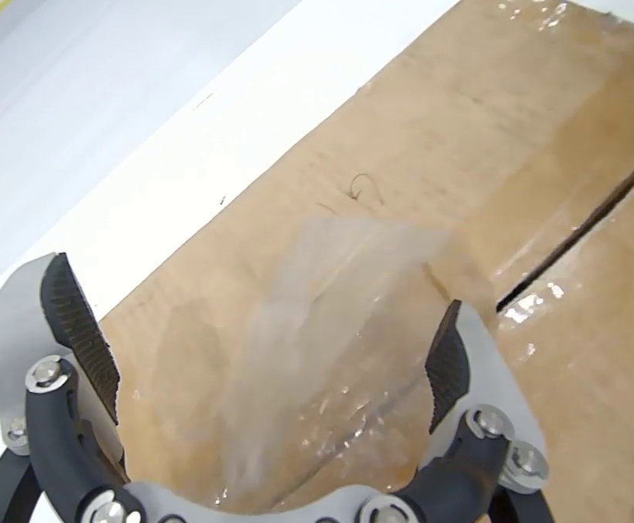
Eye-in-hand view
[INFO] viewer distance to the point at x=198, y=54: 138 cm.
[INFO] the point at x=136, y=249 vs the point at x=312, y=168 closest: The point at x=312, y=168.
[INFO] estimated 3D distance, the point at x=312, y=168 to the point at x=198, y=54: 147 cm.
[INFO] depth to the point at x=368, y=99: 20 cm.
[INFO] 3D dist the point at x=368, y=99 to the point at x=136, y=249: 29 cm.
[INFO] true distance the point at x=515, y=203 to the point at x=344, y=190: 7 cm.
